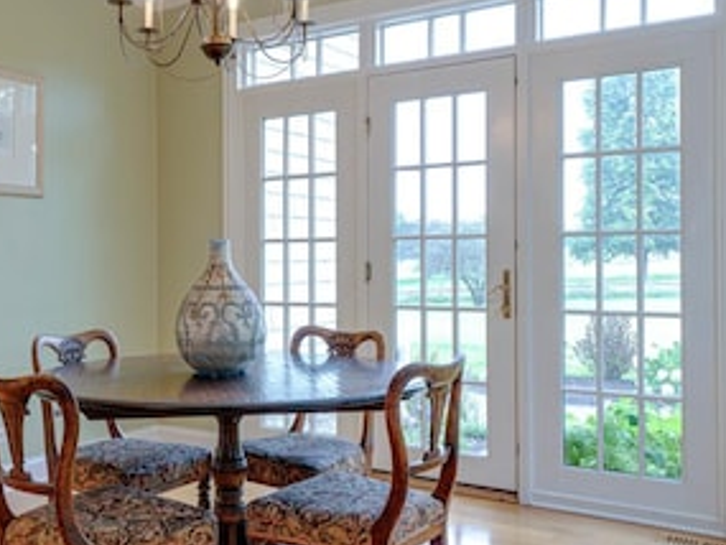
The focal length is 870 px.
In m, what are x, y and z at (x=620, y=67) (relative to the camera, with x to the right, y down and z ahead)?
(1.04, -0.85, 3.75)

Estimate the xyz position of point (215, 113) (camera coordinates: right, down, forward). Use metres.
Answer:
(-0.83, -0.89, 4.78)

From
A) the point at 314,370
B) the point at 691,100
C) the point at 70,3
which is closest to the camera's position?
the point at 314,370

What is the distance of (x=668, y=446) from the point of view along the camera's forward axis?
147 inches

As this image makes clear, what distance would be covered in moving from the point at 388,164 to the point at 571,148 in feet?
2.87

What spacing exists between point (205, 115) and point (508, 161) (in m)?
1.78

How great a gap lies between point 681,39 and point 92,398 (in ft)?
9.01

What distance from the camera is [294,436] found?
309 centimetres

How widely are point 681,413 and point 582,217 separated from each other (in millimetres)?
880

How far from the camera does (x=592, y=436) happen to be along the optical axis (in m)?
3.87

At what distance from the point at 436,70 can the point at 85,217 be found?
6.42 feet

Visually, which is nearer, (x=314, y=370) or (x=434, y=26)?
(x=314, y=370)

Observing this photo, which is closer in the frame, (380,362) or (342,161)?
(380,362)

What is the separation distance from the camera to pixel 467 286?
4.10 m

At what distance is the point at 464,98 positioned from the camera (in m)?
4.09

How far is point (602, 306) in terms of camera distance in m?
3.81

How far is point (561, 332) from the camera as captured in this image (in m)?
3.90

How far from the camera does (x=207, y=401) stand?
211 cm

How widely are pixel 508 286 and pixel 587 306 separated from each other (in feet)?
1.13

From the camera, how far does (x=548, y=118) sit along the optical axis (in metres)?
3.89

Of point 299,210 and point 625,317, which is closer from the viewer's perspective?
point 625,317

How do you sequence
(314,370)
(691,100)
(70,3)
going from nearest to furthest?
(314,370), (691,100), (70,3)

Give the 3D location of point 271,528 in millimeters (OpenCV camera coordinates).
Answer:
(-247, 672, 2286)
